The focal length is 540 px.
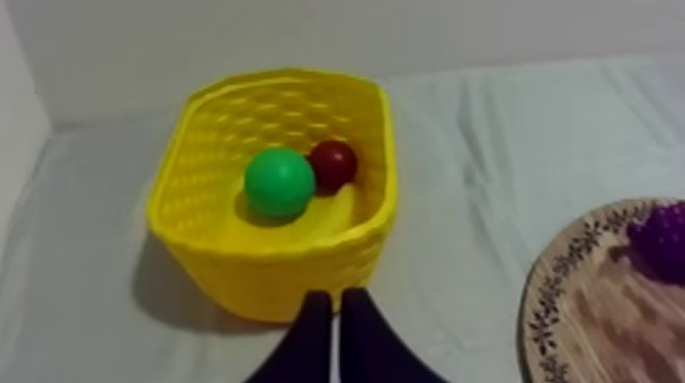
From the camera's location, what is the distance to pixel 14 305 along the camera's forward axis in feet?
1.577

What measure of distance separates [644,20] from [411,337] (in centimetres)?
60.1

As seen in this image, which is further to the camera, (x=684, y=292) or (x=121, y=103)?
(x=121, y=103)

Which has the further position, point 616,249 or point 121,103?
point 121,103

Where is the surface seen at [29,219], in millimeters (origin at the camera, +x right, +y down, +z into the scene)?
(-380, 36, 574)

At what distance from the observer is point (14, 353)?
1.434 ft

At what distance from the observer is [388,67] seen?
2.282 feet

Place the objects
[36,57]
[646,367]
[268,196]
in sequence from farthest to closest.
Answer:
[36,57]
[268,196]
[646,367]

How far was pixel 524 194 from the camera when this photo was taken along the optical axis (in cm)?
51.7

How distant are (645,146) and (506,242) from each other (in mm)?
236

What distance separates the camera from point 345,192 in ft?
1.740

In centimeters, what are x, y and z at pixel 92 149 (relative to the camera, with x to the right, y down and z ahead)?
(-33.4, -5.6, 66.2)

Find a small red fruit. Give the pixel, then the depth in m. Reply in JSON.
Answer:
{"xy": [333, 164], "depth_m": 0.522}

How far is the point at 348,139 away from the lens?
0.541 metres

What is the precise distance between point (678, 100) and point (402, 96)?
38.0 cm

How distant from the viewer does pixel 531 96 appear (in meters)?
0.635

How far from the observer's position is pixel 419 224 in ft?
1.662

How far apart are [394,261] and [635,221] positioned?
240mm
